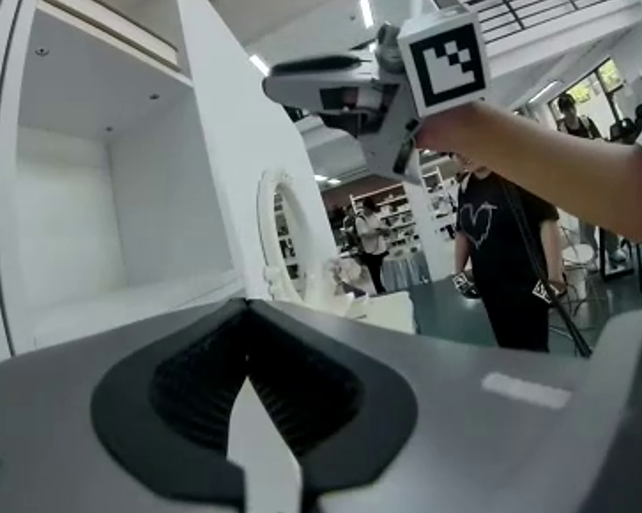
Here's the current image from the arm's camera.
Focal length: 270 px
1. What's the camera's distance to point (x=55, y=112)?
0.216 metres
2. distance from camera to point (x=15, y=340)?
0.098 metres
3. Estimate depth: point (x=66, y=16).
0.106 metres
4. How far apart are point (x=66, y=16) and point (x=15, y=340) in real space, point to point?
0.292 metres
